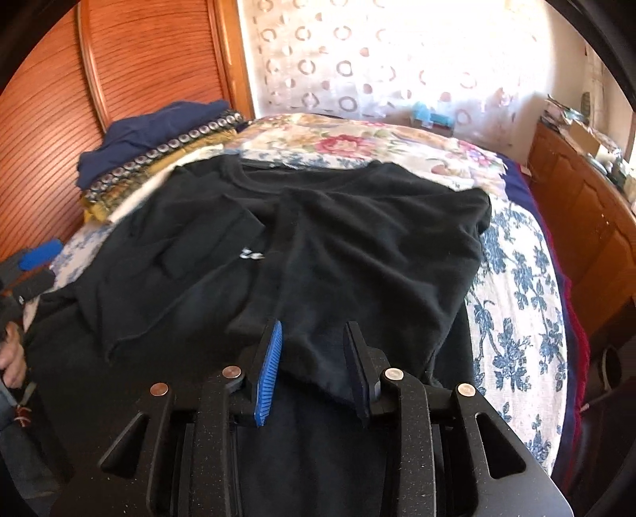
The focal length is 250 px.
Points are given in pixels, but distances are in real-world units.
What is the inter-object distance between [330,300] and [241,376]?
89 mm

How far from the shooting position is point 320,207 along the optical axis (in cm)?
21.3

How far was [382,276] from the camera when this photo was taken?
163 mm

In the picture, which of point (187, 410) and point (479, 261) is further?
point (479, 261)

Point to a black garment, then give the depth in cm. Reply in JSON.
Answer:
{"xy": [358, 239], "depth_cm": 19.1}

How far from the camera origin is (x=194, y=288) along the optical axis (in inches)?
6.65

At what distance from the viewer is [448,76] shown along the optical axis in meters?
1.162

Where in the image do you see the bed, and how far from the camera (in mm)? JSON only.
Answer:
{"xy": [517, 318], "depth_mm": 138}

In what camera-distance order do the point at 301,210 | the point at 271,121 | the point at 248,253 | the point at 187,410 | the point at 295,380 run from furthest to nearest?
1. the point at 271,121
2. the point at 301,210
3. the point at 248,253
4. the point at 295,380
5. the point at 187,410

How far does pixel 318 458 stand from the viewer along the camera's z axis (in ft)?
0.311

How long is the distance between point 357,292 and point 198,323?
0.359 ft

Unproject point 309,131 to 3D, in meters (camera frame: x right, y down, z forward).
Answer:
(-0.009, -0.658, 1.099)

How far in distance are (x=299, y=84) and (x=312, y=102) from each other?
205mm

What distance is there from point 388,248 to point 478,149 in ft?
4.069

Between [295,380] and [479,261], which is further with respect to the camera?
[479,261]

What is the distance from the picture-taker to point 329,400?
4.59 inches

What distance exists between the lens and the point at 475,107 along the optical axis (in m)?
1.224

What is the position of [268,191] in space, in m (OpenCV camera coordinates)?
(-0.046, -0.076, 0.250)

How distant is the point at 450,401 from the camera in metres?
0.063
